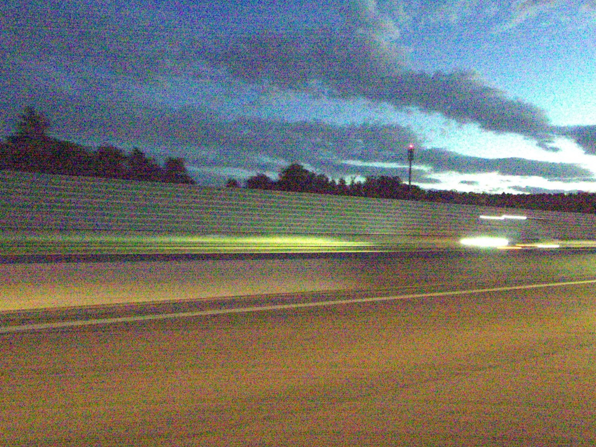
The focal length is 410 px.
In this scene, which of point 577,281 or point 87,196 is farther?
point 87,196

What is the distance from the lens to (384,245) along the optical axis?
34062 millimetres

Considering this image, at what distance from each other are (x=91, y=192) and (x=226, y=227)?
866cm

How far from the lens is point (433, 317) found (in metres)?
7.50

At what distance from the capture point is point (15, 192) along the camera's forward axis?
2335 cm

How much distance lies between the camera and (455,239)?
39.9 m

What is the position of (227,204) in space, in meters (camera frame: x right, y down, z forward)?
(-4.99, -1.27, 29.09)

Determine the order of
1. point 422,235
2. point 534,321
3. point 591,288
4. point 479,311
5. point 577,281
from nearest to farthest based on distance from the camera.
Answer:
point 534,321
point 479,311
point 591,288
point 577,281
point 422,235

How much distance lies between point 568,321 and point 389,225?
29.0m

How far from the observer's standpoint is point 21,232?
23368 mm

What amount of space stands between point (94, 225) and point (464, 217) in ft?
109

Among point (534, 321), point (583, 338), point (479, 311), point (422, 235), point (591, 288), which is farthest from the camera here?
point (422, 235)

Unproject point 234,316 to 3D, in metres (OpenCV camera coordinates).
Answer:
(-1.14, 1.60, 7.30)

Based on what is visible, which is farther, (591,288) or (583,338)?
(591,288)

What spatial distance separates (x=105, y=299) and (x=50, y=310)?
87 centimetres

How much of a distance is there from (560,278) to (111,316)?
48.9 ft

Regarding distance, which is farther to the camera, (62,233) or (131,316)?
(62,233)

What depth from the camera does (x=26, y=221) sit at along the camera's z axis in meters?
23.6

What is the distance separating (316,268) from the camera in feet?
33.2

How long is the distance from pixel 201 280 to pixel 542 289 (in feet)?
31.4

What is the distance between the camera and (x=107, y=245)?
79.7ft

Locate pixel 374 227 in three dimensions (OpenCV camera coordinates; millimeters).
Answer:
(6715, 366, 35355)

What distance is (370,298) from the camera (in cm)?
957
